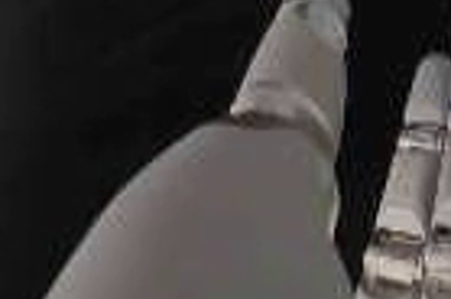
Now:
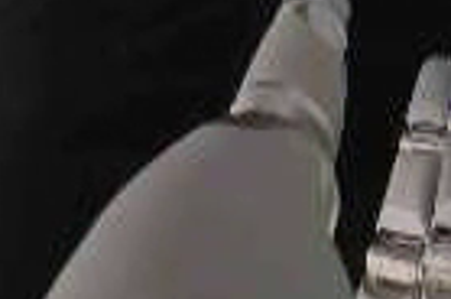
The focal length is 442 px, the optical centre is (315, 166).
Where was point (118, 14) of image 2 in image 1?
[129, 11]
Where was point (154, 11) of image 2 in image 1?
[165, 7]
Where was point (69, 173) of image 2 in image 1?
[82, 171]
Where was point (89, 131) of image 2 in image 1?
[101, 128]
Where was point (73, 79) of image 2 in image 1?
[84, 77]
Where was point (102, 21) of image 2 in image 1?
[113, 18]
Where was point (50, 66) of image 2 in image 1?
[61, 64]
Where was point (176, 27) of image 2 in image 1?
[188, 22]
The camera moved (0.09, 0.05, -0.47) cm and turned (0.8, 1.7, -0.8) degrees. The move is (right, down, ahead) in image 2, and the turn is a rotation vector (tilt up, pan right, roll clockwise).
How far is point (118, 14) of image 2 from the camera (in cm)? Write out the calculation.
Match in image 1: (129, 11)
Lens distortion: too large to triangulate
Estimated depth ≈ 96.8 cm
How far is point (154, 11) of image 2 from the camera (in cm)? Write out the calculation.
Match in image 1: (165, 7)
Lens distortion: too large to triangulate
Estimated depth ≈ 93.0 cm
